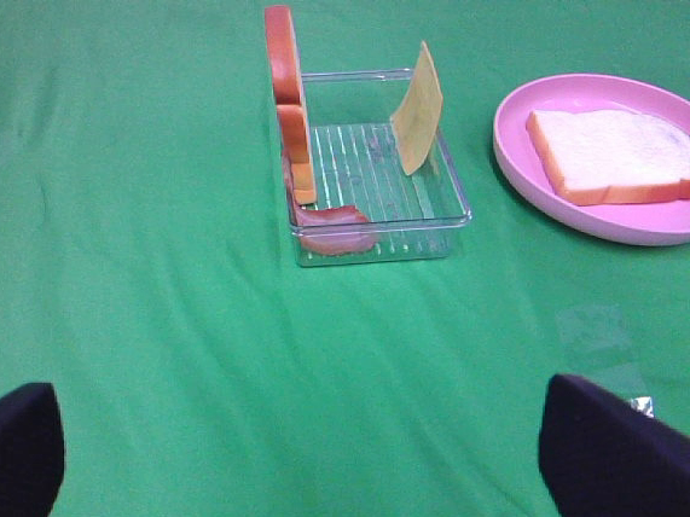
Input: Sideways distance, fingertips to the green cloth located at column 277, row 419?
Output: left 0.012 m
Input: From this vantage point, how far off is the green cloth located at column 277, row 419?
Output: about 0.380 m
